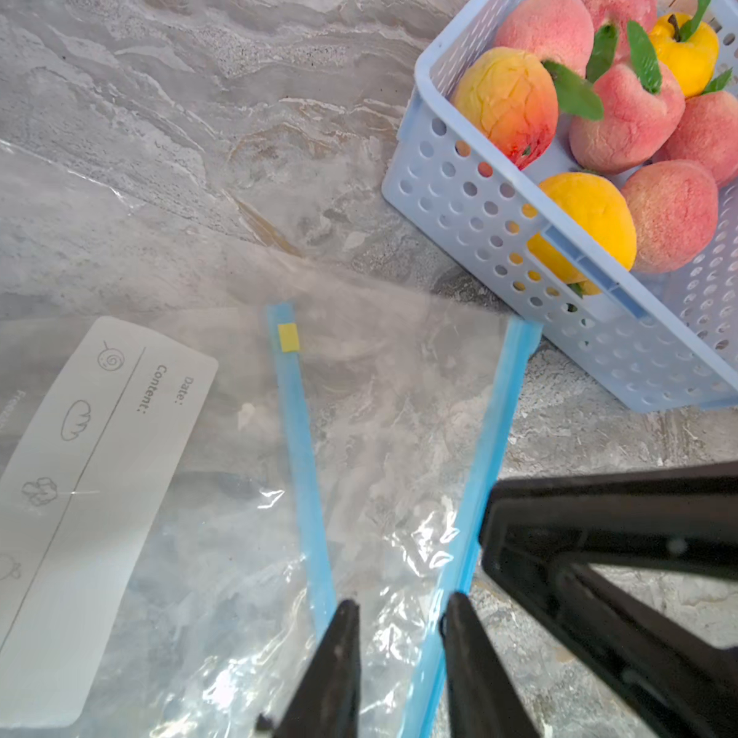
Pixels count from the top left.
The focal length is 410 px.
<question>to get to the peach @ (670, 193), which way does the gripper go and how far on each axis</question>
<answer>right: 174 millimetres, then up: 66 millimetres, then forward: 229 millimetres</answer>
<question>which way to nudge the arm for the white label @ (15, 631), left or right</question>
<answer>left</answer>
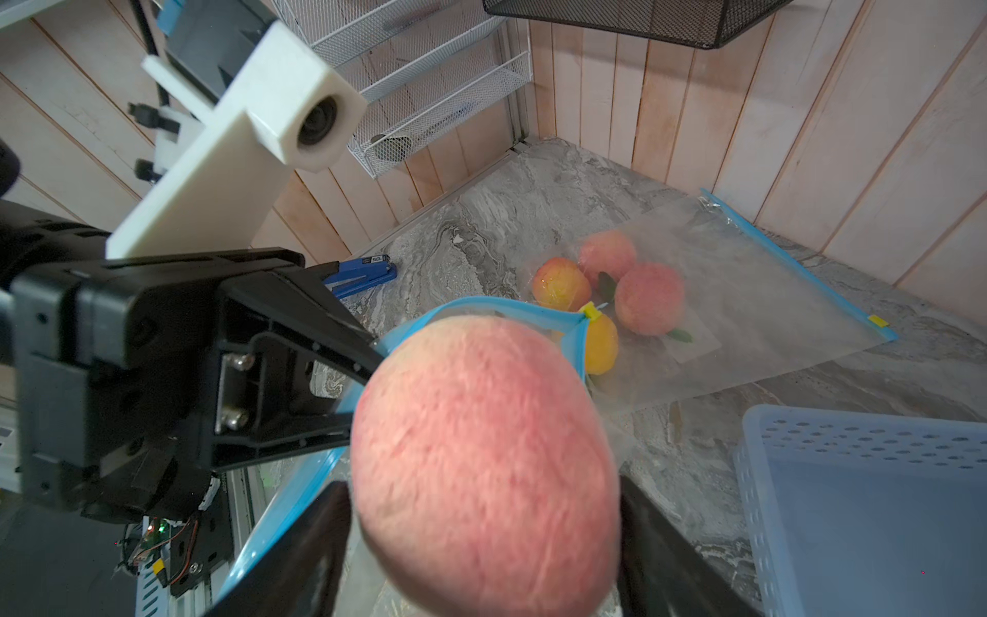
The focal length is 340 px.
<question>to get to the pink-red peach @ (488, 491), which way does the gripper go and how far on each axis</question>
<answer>right: 2 millimetres, then up: 25 millimetres, then back: 16 millimetres</answer>
